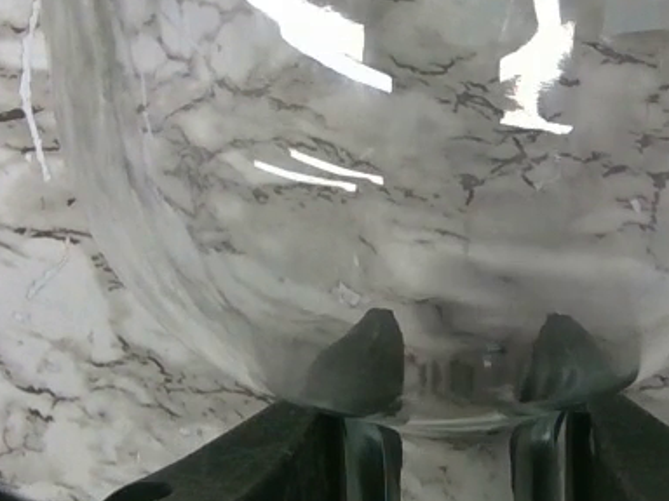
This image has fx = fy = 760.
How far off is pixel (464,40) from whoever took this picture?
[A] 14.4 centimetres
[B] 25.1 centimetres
[A] 14.4 centimetres
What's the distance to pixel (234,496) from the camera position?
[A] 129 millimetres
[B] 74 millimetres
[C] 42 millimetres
[B] 74 millimetres
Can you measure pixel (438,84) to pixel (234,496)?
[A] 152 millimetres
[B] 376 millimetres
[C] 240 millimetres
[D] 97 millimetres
[D] 97 millimetres
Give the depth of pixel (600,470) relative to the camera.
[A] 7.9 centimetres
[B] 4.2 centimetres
[A] 7.9 centimetres
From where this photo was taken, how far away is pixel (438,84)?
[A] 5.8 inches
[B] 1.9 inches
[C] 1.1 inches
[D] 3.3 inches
[A] 5.8 inches
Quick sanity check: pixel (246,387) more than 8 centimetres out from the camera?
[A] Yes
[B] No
[A] Yes
